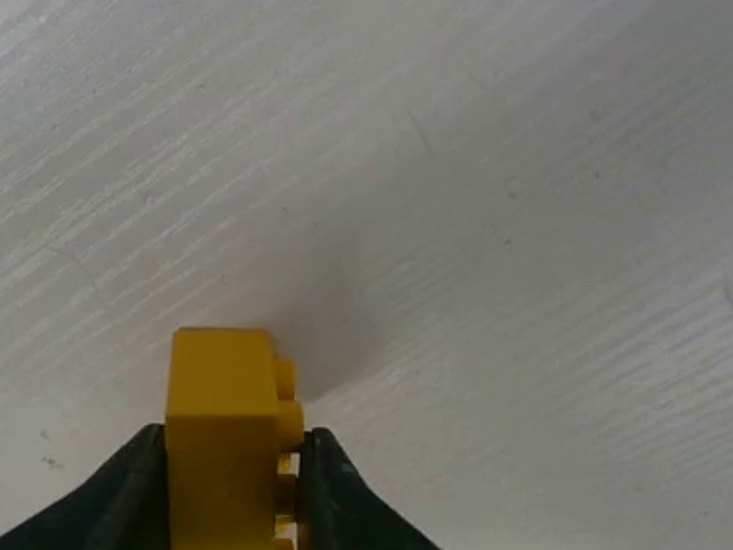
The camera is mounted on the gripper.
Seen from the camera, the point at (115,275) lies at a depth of 5.6in.
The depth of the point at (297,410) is 5.2in.
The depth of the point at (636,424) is 6.6in.
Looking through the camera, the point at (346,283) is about 5.8in away.
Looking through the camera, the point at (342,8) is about 5.1in away.
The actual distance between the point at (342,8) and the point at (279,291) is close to 2.0in.
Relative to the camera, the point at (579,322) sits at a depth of 6.2in.
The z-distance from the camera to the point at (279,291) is 5.8in.
